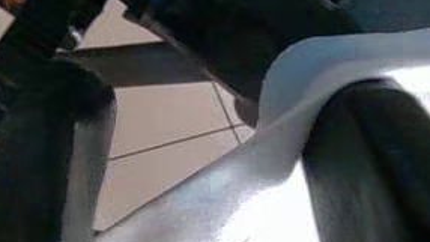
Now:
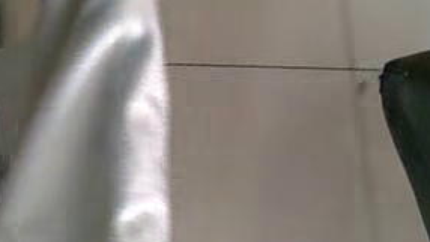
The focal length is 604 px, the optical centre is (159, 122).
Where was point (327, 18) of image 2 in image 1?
[192, 85]
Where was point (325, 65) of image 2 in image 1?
[204, 130]
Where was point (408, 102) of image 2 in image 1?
on the gripper
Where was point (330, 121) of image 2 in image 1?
hidden
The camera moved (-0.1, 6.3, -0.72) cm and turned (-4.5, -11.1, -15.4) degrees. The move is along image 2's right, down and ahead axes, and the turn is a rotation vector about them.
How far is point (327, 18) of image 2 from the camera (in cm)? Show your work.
In image 1: (192, 85)
Lens distortion: small
Without the rotation = (192, 85) rotated by (4.5, 11.1, 15.4) degrees = (327, 62)
Disparity in y = 62 - 18 = 44 px
Pixels from centre = 62 - 122 = -60 px
Depth = (focal length · move down - pixels from centre · move ahead) / disparity = (604 · 6.3 - (-60) · (-0.72)) / 44 = (3805.2 - 43.2) / 44 = 3762 / 44 = 85.5 cm
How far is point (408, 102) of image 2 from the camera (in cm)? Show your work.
In image 1: it moves with the camera, so can't triangulate
Depth ≈ 9.5 cm
